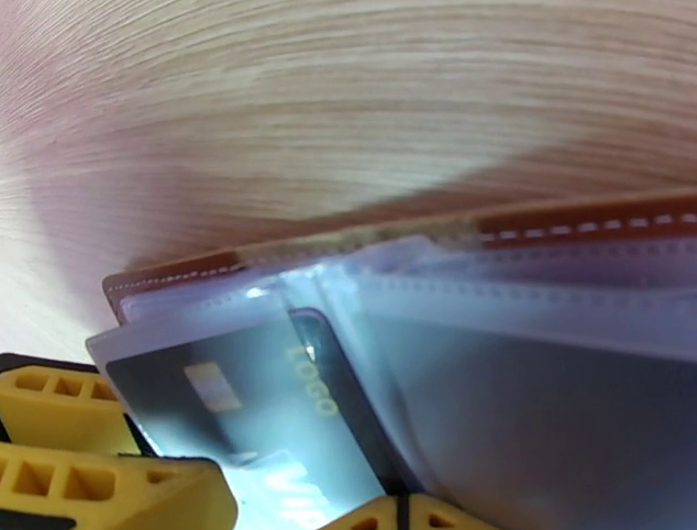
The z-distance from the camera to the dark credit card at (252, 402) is 8 centimetres.
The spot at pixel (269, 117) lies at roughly 7 centimetres from the camera.
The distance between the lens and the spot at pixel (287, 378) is 8 centimetres.
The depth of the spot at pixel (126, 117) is 8 centimetres.
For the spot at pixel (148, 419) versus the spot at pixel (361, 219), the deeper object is the spot at pixel (148, 419).
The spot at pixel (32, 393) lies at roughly 9 centimetres from the camera.
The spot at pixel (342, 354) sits 7 centimetres from the camera.
